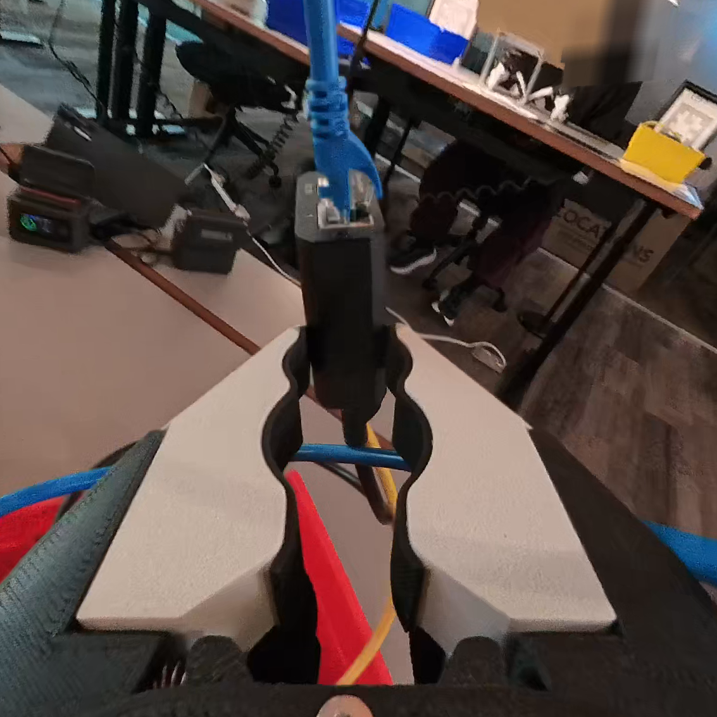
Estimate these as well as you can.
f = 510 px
What distance is the spot at pixel (x=271, y=523) from the camera at?

around 7.6 cm

100 cm: is the spot at pixel (x=469, y=99) farther than that from the camera?

yes

Which is nearest the camera out of the spot at pixel (x=188, y=573) and the spot at pixel (x=269, y=365)?

the spot at pixel (x=188, y=573)

Distance from camera: which is greater, the spot at pixel (x=467, y=169) or the spot at pixel (x=655, y=189)?

the spot at pixel (x=467, y=169)

Determine whether the spot at pixel (x=365, y=606) is located at a distance greater than 18 cm from the camera.

yes

Between the spot at pixel (x=271, y=523) and the spot at pixel (x=469, y=99), what's the distance?

around 168.1 cm

